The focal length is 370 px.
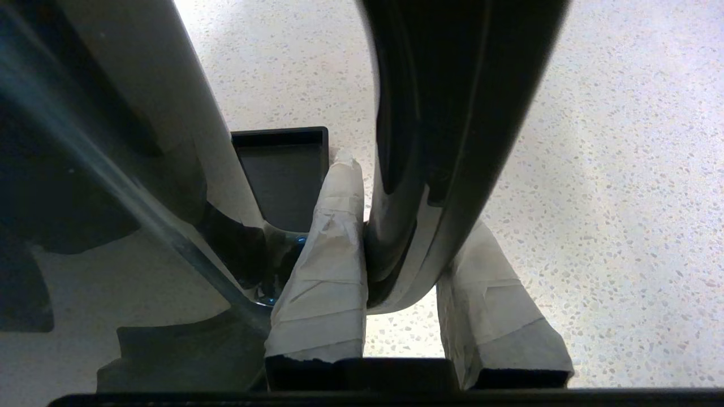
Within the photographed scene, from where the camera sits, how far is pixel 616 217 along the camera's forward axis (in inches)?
12.18

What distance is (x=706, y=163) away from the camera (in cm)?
32.7
